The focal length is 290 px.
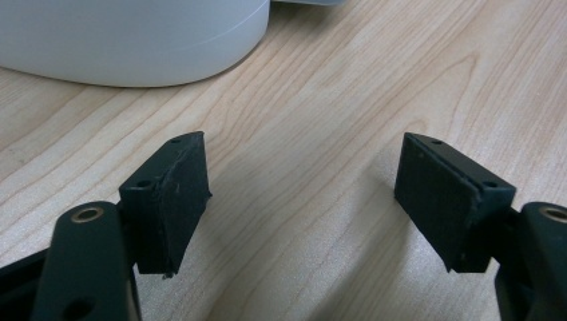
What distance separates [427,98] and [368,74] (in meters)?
0.027

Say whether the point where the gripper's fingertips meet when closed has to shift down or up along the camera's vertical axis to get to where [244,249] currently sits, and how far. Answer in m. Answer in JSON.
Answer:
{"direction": "down", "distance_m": 0.027}

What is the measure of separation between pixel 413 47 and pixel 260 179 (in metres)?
0.097

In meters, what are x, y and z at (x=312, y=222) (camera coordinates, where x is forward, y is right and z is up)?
(0.099, 0.010, -0.021)

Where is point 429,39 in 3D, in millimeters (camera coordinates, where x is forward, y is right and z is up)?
(139, 70, 58)

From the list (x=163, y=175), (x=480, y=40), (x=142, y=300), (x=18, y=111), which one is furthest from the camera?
(x=480, y=40)

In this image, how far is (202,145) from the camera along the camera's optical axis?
89 mm

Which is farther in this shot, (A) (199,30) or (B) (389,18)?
(B) (389,18)

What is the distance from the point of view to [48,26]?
9.5 centimetres

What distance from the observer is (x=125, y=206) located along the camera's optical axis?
0.064m

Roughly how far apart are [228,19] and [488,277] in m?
0.124

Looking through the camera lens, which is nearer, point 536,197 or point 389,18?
point 536,197

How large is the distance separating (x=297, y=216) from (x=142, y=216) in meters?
0.051

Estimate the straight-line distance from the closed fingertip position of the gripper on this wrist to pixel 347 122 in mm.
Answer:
24

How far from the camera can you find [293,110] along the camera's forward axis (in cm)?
11.9

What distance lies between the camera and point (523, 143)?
4.50 inches

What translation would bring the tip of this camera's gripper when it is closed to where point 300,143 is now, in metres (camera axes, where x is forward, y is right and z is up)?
(0.001, -0.003, 0.008)

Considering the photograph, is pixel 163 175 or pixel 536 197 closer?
pixel 163 175

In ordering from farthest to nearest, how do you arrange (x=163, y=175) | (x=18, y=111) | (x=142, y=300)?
1. (x=18, y=111)
2. (x=142, y=300)
3. (x=163, y=175)

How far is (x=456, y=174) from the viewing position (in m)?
0.065

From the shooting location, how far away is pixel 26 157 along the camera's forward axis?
108mm

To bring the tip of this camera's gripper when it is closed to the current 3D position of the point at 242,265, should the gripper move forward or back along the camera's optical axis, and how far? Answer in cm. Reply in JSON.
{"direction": "back", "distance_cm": 1.9}

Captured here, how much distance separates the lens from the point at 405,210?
97mm

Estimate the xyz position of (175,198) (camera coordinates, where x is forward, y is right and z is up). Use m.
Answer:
(0.071, -0.027, -0.009)

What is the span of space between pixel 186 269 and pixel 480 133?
0.122m

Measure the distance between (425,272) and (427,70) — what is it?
8.7 centimetres

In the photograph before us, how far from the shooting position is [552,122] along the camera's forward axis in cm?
11.9
